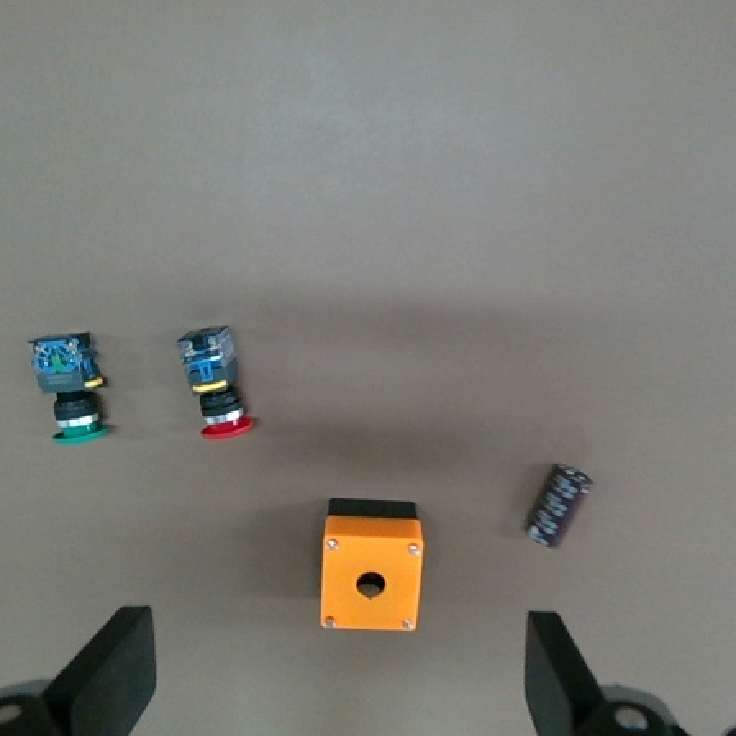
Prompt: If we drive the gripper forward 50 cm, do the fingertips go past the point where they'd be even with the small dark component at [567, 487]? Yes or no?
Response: Yes

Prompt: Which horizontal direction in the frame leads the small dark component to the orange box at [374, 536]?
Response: Left

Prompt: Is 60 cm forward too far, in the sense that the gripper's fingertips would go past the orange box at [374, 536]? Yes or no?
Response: Yes

